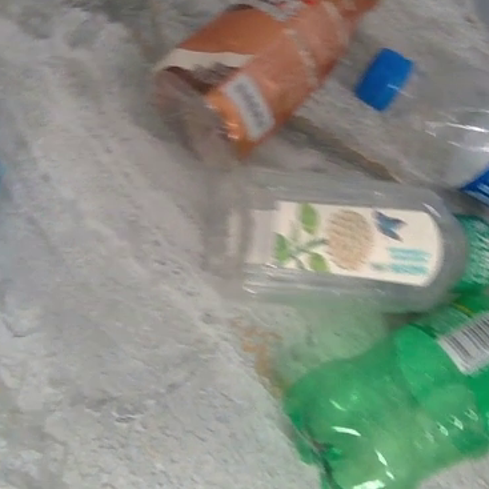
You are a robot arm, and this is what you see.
Input: In a photo editor, should I drag the orange bottle near column 273, row 53 left or right to bring it horizontally closer to the green bottle near column 407, row 388?
Output: right
Input: As the camera sees it, are both 'the gripper isn't left of the green bottle near column 407, row 388' and 'the green bottle near column 407, row 388 isn't right of the gripper' true?
Output: no
Input: With a dark bar growing down from the image's top, would the orange bottle near column 273, row 53 stay uncovered longer than the green bottle near column 407, row 388?
Output: no
